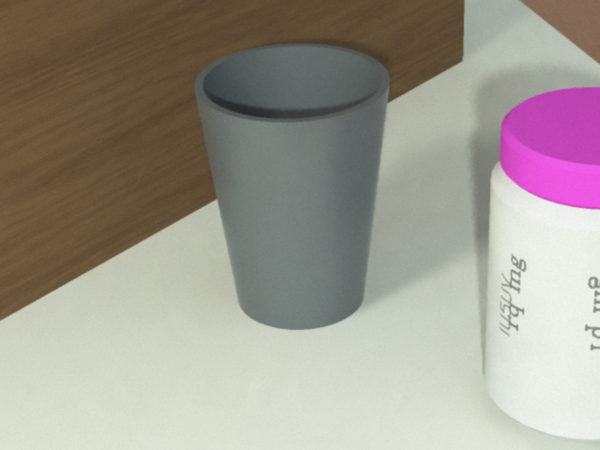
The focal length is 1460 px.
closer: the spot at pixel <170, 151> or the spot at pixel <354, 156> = spot at pixel <354, 156>
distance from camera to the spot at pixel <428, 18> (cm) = 73.4
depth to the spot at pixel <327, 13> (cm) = 66.8
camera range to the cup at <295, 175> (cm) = 51.0
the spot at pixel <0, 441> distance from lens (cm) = 49.8
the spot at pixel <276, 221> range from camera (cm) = 52.3
